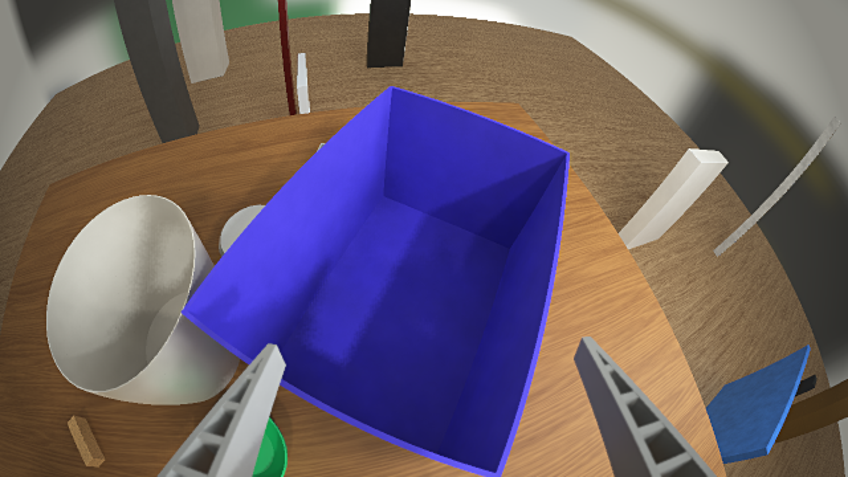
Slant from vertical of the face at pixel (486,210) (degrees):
0
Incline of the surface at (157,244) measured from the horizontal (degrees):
83
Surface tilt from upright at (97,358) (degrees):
7
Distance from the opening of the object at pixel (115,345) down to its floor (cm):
15.4
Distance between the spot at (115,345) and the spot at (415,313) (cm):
35.4
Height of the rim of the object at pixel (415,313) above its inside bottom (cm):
17.3
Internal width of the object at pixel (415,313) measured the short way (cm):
19.3
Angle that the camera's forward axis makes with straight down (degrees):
36
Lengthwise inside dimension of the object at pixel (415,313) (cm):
28.1
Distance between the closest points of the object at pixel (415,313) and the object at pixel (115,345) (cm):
1.5
